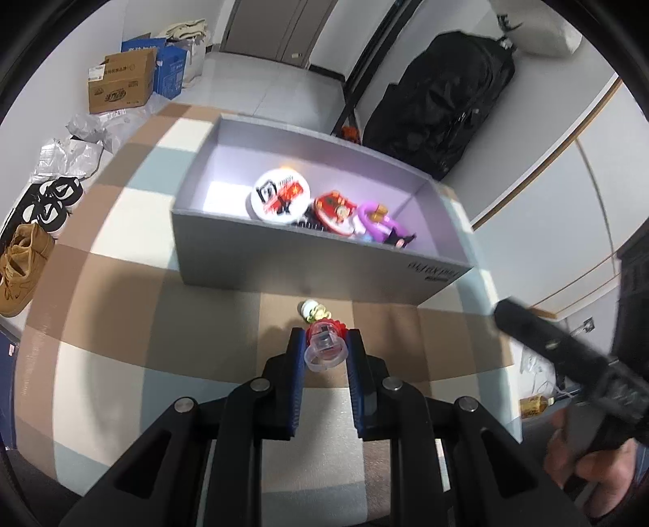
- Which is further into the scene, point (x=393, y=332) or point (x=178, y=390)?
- point (x=393, y=332)
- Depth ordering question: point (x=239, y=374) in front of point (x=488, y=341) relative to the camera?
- yes
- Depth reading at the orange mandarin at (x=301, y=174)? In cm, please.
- not visible
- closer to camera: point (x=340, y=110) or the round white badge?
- the round white badge
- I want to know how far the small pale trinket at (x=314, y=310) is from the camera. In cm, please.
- 15.3 cm
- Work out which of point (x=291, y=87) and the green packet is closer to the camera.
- not in this picture
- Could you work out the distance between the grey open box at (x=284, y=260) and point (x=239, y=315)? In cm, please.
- 4.6 cm
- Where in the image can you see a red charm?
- (x=335, y=207)
